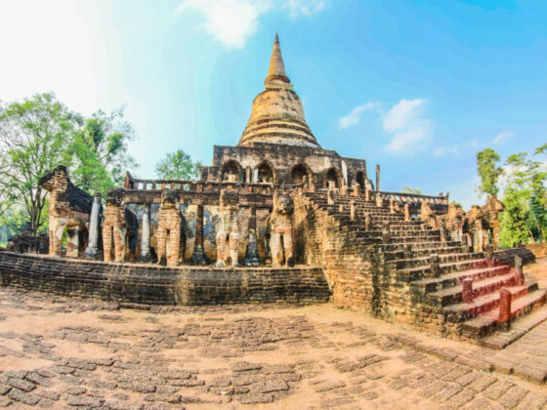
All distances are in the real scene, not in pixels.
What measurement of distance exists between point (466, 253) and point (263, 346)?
25.9ft

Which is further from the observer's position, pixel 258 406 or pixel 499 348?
pixel 499 348

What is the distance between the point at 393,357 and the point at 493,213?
13463 mm

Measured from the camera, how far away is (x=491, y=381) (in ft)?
13.6

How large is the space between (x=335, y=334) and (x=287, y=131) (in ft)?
60.4

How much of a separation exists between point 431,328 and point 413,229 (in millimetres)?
5888

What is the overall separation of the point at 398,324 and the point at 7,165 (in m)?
26.3

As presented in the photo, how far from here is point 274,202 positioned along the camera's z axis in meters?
10.3

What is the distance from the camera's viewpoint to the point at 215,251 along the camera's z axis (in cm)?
1321

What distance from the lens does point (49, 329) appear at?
19.8 ft

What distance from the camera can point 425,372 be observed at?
451 centimetres

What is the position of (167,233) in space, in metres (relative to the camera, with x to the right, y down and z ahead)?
(-3.54, 0.96, 10.01)

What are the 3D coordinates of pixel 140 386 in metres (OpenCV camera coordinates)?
(-1.79, 2.43, 4.03)

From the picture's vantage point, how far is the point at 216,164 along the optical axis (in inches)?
777

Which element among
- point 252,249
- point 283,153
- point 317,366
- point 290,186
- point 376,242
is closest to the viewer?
point 317,366

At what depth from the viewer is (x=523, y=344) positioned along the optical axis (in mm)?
5312

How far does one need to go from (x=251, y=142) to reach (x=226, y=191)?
38.9 feet

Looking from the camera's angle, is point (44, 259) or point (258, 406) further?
point (44, 259)

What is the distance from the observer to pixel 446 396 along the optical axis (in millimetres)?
3826

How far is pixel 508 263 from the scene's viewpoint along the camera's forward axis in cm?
1603

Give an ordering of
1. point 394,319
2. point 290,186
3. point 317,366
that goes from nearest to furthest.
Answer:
1. point 317,366
2. point 394,319
3. point 290,186

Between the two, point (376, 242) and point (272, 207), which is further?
point (272, 207)

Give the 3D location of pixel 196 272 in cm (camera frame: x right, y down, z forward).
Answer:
(-225, 199, 880)
